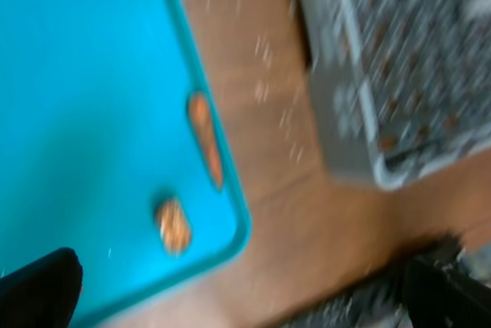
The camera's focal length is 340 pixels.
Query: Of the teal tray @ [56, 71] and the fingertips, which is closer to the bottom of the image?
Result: the fingertips
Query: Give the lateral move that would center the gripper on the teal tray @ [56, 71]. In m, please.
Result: left by 0.208
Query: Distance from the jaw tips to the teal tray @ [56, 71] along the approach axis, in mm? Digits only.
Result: 300
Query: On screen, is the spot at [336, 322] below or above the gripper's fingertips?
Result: below
